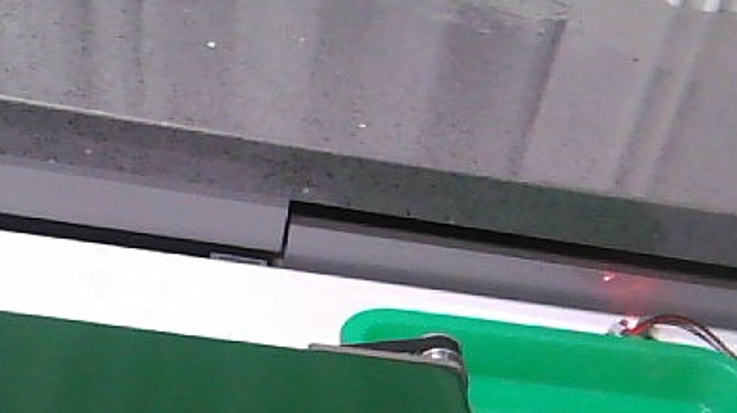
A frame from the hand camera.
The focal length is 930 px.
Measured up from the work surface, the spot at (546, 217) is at seven centimetres.
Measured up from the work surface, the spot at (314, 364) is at seven centimetres.
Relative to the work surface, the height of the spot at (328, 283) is zero centimetres.
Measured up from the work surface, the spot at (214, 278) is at zero centimetres.
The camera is thirty-four centimetres above the work surface.
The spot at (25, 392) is seven centimetres above the work surface.
